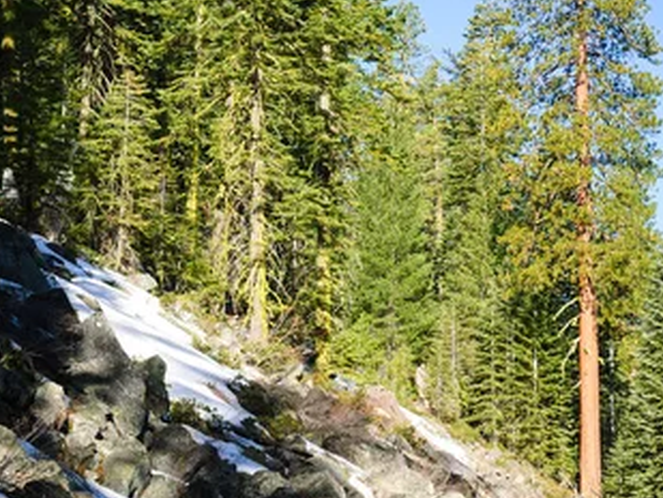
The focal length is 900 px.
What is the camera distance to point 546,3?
95.0ft

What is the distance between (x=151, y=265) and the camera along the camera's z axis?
33.0 metres

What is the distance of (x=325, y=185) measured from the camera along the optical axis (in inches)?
1124

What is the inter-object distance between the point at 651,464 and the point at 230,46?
1438 inches

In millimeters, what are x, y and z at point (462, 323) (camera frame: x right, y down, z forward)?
(8072, 4601, 55806)

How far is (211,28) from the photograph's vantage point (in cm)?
2687

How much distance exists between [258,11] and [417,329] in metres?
26.9

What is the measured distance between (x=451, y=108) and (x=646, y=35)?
40054 millimetres

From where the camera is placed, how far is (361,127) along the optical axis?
2881cm

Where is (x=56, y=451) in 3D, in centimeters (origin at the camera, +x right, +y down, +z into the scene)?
(-381, 281, 1224)

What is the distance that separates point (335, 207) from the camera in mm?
28060

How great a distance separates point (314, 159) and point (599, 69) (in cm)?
928

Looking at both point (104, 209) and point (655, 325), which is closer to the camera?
point (104, 209)

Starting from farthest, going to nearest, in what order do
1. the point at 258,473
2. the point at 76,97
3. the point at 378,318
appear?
1. the point at 378,318
2. the point at 76,97
3. the point at 258,473

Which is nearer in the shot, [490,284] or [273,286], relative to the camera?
[273,286]

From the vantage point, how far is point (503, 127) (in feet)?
94.1

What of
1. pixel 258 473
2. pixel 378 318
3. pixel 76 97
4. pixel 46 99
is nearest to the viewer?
pixel 258 473

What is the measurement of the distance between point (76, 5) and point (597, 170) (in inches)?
720

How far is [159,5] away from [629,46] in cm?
1536

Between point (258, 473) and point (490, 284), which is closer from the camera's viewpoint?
point (258, 473)

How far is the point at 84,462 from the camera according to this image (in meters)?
12.6

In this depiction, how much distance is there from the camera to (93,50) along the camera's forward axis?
31.3 meters

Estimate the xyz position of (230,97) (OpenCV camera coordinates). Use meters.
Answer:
(-2.91, -4.33, 26.19)
